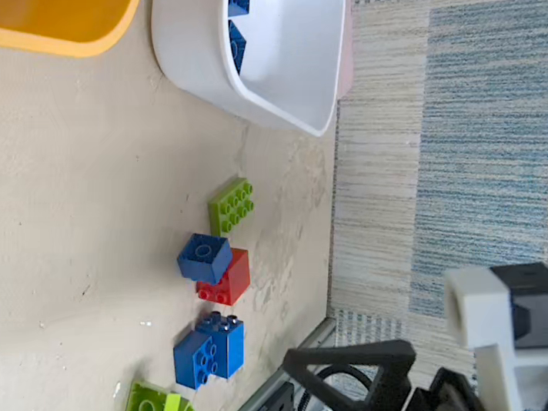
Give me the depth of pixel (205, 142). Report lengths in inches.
It's roughly 16.9 in from the lens.
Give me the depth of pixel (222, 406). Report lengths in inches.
It's roughly 19.5 in from the lens.
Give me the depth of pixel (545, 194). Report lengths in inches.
It's roughly 29.6 in from the lens.
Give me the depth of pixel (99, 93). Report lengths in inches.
It's roughly 11.8 in from the lens.
